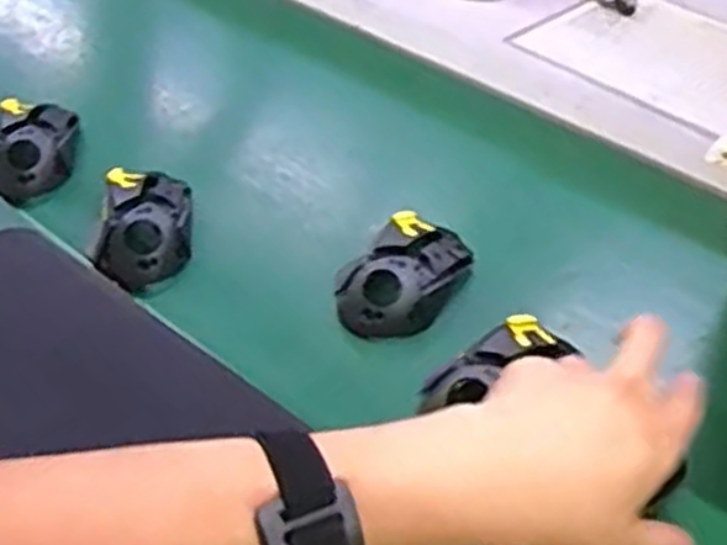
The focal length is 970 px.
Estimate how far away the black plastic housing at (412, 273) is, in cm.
66.9
